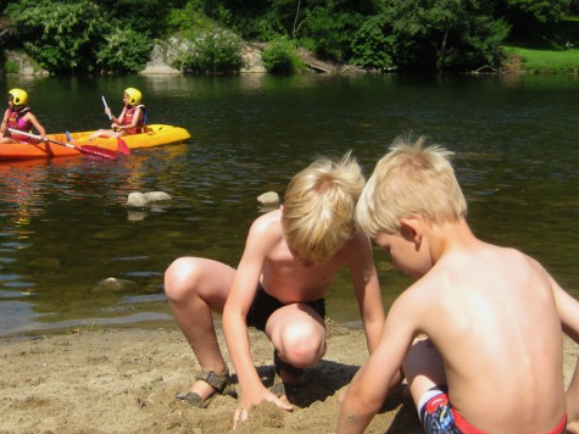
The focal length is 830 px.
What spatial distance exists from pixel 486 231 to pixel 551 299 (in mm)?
6440

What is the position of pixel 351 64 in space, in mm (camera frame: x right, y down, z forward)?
(3200, -7886, 42863)

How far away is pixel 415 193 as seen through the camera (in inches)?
108

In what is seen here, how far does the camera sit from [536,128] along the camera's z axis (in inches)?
718

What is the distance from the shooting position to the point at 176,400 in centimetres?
377

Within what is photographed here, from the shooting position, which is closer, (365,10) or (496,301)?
(496,301)

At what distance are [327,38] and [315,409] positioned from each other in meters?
40.2

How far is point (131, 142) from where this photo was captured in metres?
15.4

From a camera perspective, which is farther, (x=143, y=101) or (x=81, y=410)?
(x=143, y=101)

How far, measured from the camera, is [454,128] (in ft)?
60.9

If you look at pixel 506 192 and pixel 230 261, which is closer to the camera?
pixel 230 261

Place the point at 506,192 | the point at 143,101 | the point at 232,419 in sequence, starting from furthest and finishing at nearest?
the point at 143,101, the point at 506,192, the point at 232,419

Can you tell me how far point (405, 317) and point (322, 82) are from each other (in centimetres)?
3208

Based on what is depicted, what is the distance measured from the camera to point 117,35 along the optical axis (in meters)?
39.9

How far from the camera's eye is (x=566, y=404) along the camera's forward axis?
287cm

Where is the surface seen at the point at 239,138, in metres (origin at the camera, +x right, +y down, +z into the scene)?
(-1.01, -1.59, 16.73)

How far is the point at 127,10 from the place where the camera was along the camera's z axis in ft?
141

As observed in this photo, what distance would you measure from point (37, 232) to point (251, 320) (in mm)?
5466

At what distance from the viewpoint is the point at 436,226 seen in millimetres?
2754

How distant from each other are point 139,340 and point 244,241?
3182 mm

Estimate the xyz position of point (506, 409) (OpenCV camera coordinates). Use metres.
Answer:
(0.67, 0.60, 2.61)

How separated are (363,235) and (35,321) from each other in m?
3.24

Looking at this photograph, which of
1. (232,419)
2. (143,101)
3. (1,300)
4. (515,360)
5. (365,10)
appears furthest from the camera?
(365,10)
